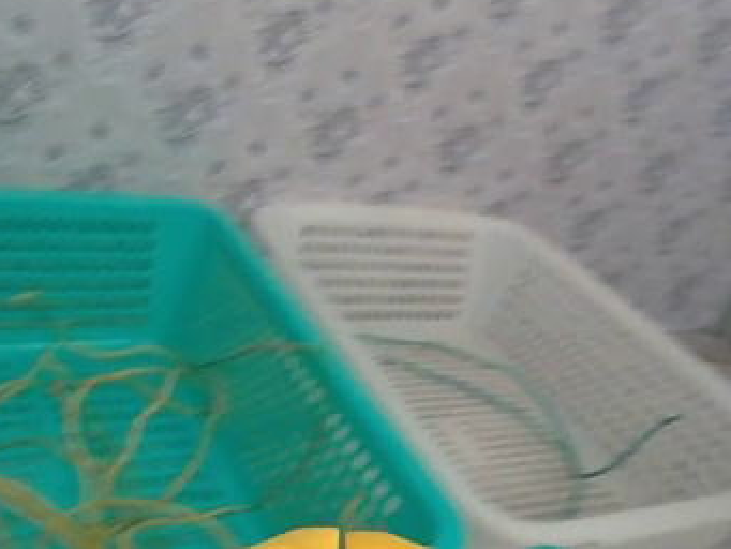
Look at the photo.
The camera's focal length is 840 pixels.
<question>From this vantage point, how far off is pixel (648, 271) (centimeters)?</question>
<answer>Somewhere near 88.0 cm.</answer>
<question>From this vantage point, how far off is pixel (434, 376) (centimeters)?</question>
<answer>Somewhere near 67.3 cm.</answer>
<question>From this vantage point, how far off is pixel (543, 63) (centimeters)?</question>
<answer>Somewhere near 69.3 cm.</answer>
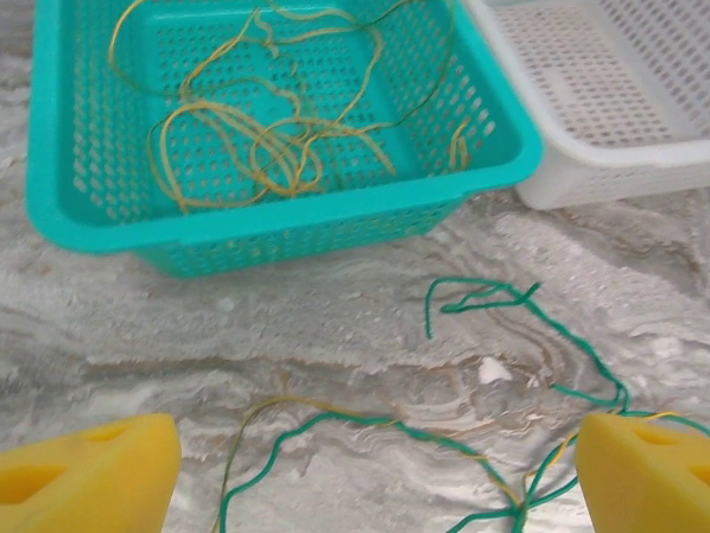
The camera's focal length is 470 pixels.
<question>From this vantage point, how far off is pixel (430, 226) (centimeters)?</question>
<answer>Somewhere near 32.5 cm.</answer>
<question>From this vantage point, how far off is pixel (679, 330) (centimeters)?</question>
<answer>Somewhere near 32.7 cm.</answer>
<question>From this vantage point, how far off is pixel (647, 254) (centimeters)?</question>
<answer>Somewhere near 35.8 cm.</answer>
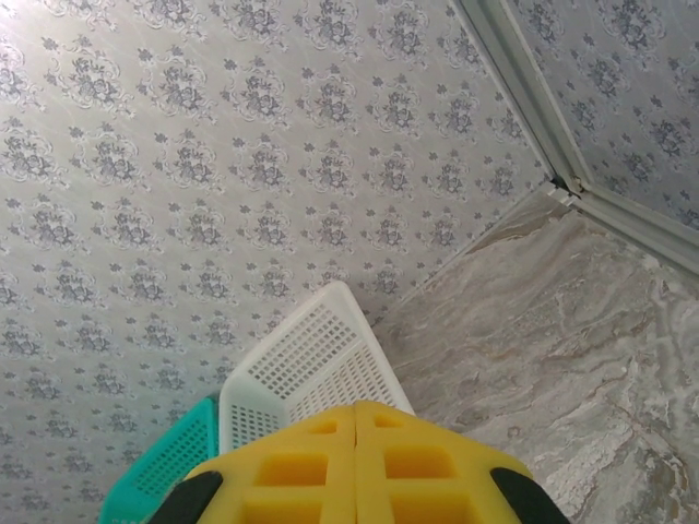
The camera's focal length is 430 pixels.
<question>From this vantage point, how far off is pixel (251, 182) (centimeters)?</question>
<answer>Somewhere near 54.3 cm.</answer>
<question>From this vantage point, how far off is pixel (273, 480) (centimeters)?</question>
<answer>Somewhere near 7.2 cm.</answer>
<question>From this vantage point, how far off is pixel (334, 445) (centimeters)?</question>
<answer>Somewhere near 7.2 cm.</answer>
